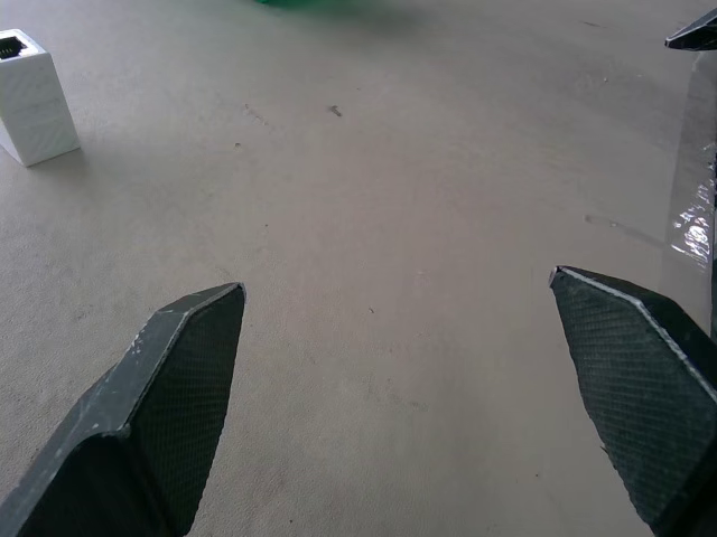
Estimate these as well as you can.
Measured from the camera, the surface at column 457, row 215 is 18.1 cm away.
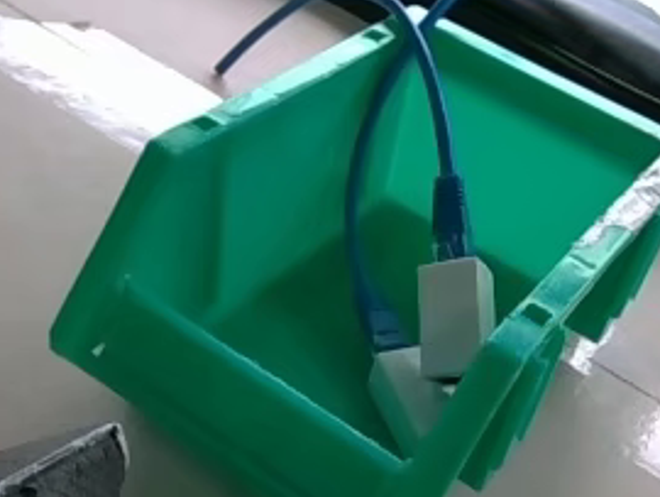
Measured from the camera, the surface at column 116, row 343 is 25.8 cm away.
